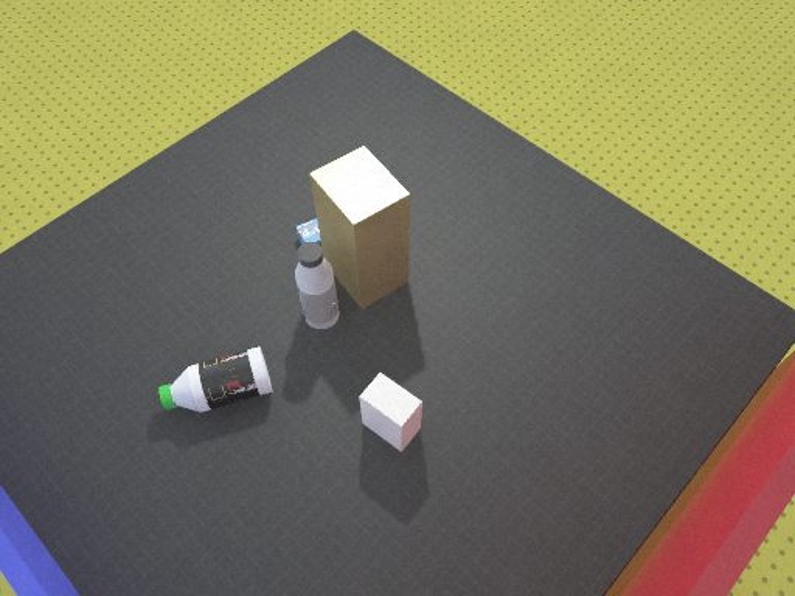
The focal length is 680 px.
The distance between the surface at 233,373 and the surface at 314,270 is 0.159 m.
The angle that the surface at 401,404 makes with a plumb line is 90°.
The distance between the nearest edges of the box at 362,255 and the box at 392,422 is 0.140 m.
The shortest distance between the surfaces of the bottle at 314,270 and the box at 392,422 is 0.131 m.
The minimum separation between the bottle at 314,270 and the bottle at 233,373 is 0.077 m.
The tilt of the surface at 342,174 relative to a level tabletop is 0°.
